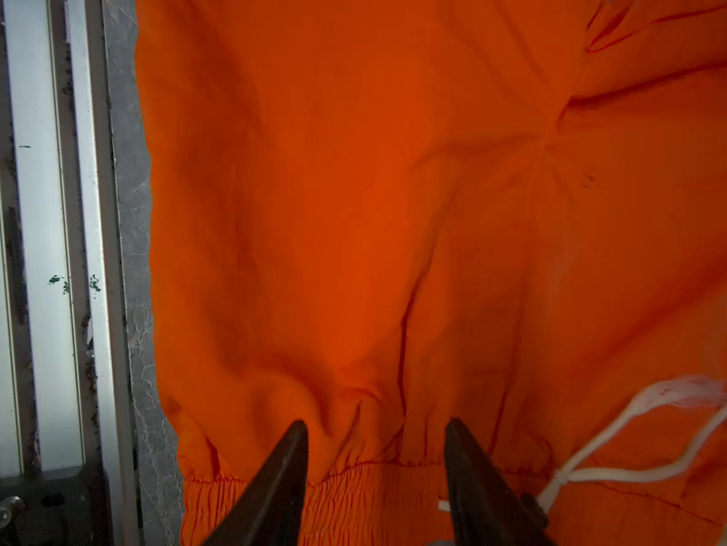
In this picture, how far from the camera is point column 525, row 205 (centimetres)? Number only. 19.0
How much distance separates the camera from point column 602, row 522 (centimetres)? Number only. 19.5
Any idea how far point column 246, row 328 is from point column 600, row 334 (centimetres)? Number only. 21.8
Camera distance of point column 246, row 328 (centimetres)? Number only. 16.6
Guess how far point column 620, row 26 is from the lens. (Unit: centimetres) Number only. 18.5
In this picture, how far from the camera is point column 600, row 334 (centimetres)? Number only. 19.4
